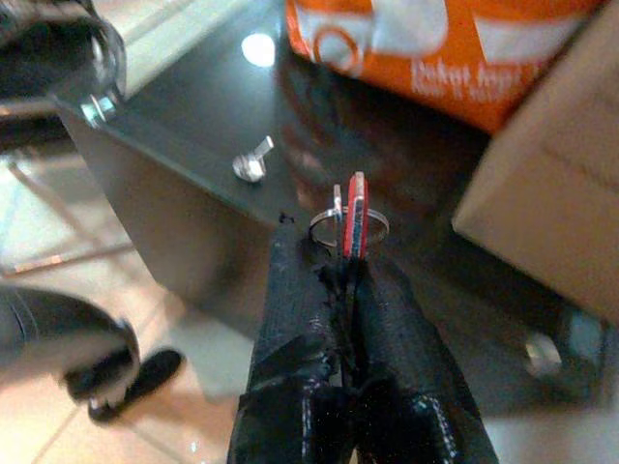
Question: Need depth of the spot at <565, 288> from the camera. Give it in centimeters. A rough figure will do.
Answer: 34

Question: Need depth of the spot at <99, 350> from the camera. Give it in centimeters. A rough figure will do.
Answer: 45

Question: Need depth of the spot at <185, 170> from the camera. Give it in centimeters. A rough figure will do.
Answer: 36

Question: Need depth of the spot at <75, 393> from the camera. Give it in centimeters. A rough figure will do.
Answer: 47

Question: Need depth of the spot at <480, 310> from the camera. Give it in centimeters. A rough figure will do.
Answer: 34

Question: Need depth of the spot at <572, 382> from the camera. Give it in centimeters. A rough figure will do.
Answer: 32

